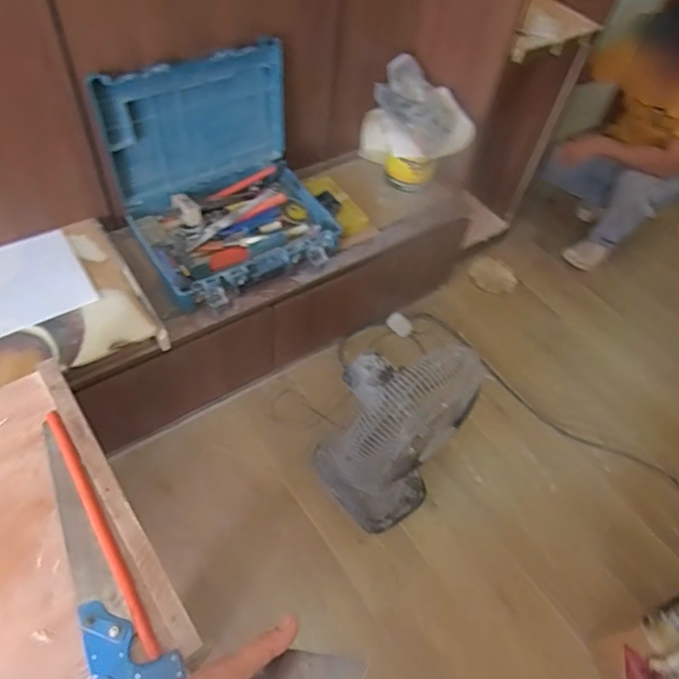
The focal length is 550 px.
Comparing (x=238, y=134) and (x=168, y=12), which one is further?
(x=238, y=134)

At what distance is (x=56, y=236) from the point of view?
132.5 centimetres

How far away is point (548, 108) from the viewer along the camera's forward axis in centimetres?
179.7

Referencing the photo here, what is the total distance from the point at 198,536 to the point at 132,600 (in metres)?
0.628

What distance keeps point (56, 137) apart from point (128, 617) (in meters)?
1.032

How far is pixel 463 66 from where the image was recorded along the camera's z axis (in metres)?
1.540

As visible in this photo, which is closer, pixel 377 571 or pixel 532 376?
pixel 377 571

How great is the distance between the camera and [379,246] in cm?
157.2

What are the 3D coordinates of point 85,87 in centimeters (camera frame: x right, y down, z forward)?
(-53.6, -53.1, 115.7)

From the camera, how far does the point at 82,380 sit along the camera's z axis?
3.868 feet

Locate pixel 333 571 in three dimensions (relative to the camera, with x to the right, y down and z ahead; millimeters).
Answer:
(-16, 603, 1427)

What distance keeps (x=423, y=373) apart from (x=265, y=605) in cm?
74.4

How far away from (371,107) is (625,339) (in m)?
1.112

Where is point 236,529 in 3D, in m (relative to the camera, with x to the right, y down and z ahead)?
(-0.273, 0.503, 1.455)

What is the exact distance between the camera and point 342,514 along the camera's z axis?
149.0cm

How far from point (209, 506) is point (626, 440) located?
122.6cm

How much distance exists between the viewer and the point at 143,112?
1.271 m

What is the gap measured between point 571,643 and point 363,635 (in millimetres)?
505

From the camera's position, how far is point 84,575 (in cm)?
82.6

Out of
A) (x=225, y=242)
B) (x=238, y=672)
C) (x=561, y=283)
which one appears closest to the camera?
(x=238, y=672)

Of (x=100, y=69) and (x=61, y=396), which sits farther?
(x=100, y=69)

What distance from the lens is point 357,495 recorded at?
1504 millimetres

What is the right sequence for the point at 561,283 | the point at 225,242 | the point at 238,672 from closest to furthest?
the point at 238,672, the point at 225,242, the point at 561,283
